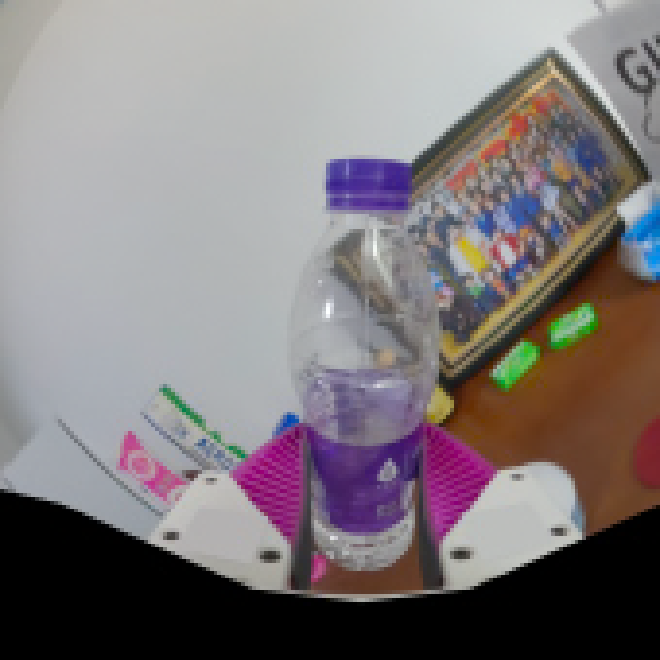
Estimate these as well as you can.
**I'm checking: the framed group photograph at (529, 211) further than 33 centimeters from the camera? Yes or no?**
Yes

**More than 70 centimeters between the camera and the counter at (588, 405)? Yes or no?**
No

